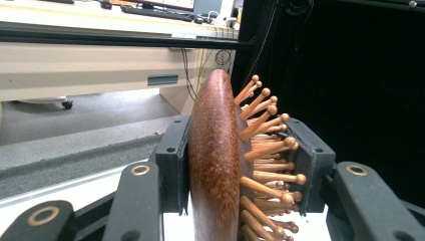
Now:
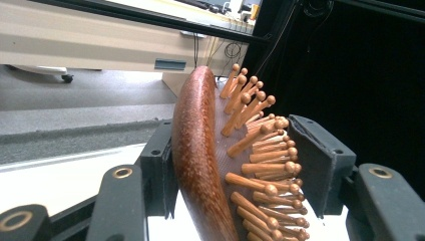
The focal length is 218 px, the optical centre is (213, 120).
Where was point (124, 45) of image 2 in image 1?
[115, 67]
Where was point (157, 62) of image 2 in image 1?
[150, 79]
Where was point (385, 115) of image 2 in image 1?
[379, 104]
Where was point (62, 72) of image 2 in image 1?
[62, 100]
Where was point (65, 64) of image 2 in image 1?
[63, 93]
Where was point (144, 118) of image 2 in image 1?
[144, 135]
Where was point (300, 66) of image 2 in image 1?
[290, 65]
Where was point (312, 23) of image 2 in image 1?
[296, 21]
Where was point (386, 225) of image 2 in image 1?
on the gripper
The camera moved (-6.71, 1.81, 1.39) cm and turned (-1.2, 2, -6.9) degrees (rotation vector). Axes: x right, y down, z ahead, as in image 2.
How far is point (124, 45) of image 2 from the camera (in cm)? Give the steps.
In image 1: (115, 67)
Lens distortion: small
Without the rotation = (115, 67) rotated by (1.2, -2, 6.9) degrees = (113, 49)
Disparity in x = 113 - 124 = -11 px
Pixels from centre = 113 - 213 = -100 px
Depth = (focal length * move right - pixels from centre * move ahead) / disparity = (218 * (-6.71) - (-100) * 1.39) / (-11) = (-1462.78 - (-139)) / (-11) = -1323.78 / (-11) = 120.3 cm
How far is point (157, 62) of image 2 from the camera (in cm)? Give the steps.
In image 1: (150, 79)
Lens distortion: small
Without the rotation = (150, 79) rotated by (1.2, -2, 6.9) degrees = (147, 66)
Disparity in x = 147 - 157 = -10 px
Pixels from centre = 147 - 213 = -66 px
Depth = (focal length * move right - pixels from centre * move ahead) / disparity = (218 * (-6.71) - (-66) * 1.39) / (-10) = (-1462.78 - (-91.74)) / (-10) = -1371.04 / (-10) = 137.1 cm
